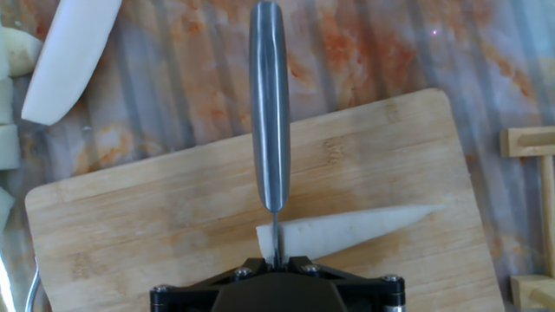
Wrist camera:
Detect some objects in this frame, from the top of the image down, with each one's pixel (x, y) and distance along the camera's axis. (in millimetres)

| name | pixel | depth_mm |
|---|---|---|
| white radish piece | [23, 48] | 310 |
| white radish piece | [6, 84] | 316 |
| white radish piece | [9, 148] | 317 |
| white radish piece | [7, 201] | 316 |
| white radish piece | [315, 237] | 263 |
| wooden cutting board | [102, 239] | 306 |

